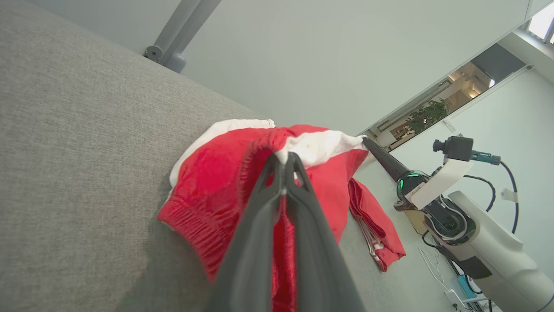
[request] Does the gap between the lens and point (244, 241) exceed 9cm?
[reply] no
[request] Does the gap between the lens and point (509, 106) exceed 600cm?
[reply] no
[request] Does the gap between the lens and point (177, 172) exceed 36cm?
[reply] no
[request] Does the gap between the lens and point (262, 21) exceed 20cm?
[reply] yes
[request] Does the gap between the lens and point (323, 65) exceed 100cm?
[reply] no
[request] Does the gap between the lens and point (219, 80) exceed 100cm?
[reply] no
